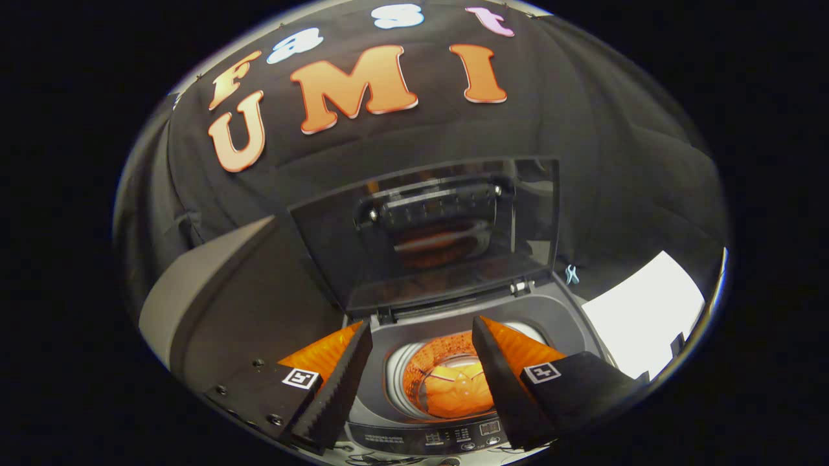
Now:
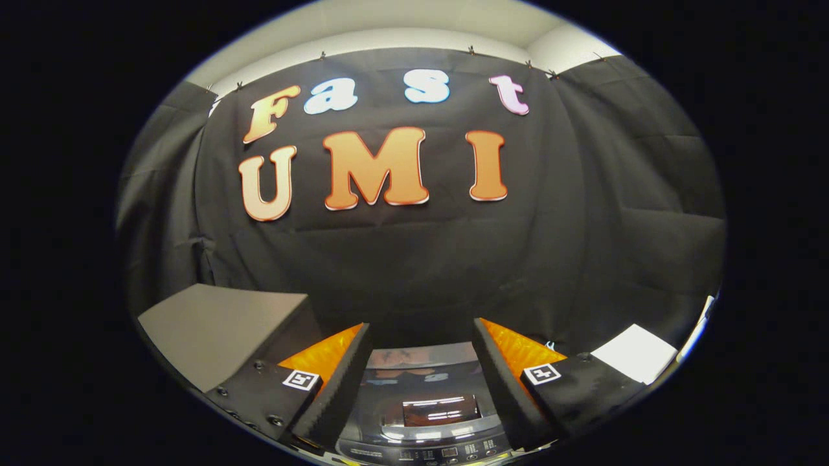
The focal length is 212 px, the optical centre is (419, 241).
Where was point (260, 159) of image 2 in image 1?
[228, 115]
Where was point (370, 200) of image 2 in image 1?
[351, 114]
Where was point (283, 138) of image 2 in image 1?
[248, 90]
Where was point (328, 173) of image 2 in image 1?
[300, 101]
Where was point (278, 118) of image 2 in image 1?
[241, 78]
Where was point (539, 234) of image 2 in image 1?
[549, 141]
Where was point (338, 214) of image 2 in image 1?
[318, 137]
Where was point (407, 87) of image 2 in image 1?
[376, 19]
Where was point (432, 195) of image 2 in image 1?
[422, 98]
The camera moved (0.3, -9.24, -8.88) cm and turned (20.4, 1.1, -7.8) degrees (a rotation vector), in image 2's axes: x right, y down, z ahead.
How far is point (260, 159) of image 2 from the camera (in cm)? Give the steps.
In image 1: (228, 115)
Lens distortion: too large to triangulate
Depth ≈ 64.8 cm
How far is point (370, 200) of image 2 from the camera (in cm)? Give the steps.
In image 1: (351, 114)
Lens distortion: too large to triangulate
Depth ≈ 71.8 cm
